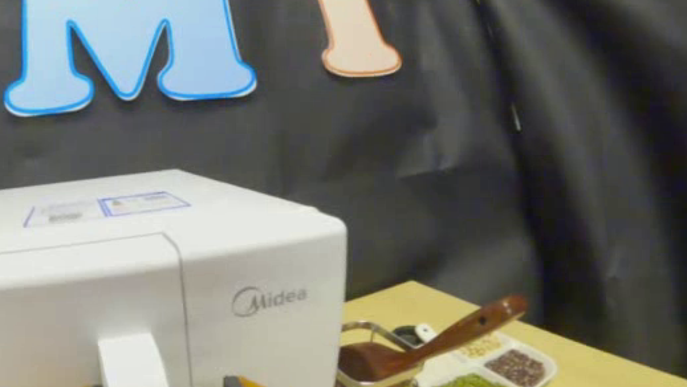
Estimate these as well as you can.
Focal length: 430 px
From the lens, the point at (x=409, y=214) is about 31 in away.
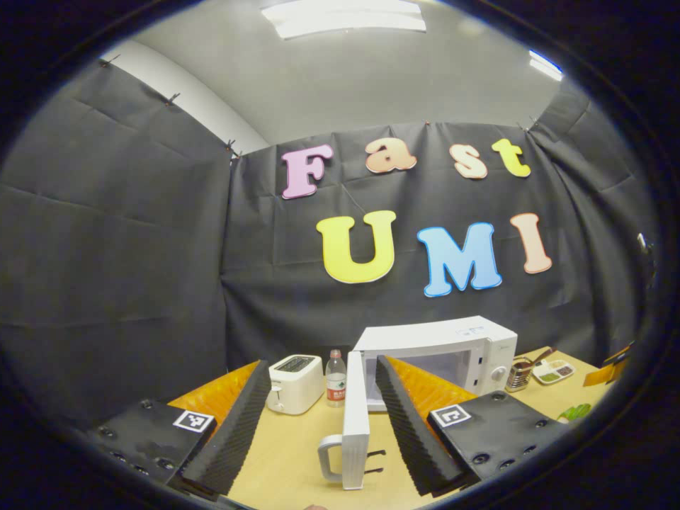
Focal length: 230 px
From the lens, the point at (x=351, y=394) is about 12 in away.
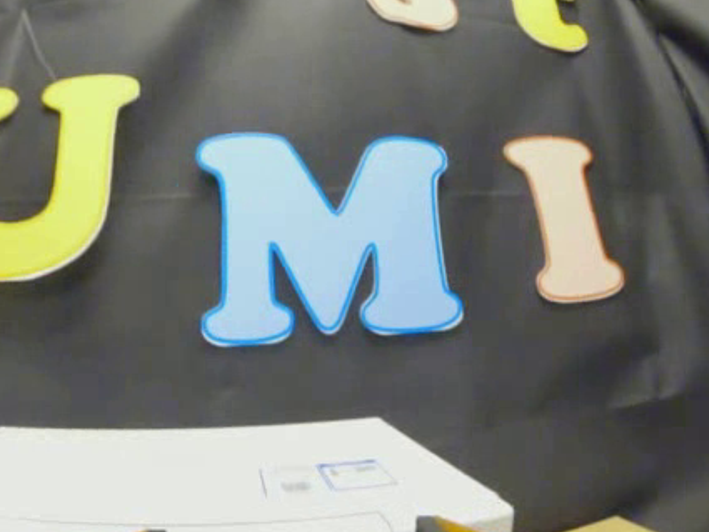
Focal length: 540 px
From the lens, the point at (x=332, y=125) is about 30 in away.
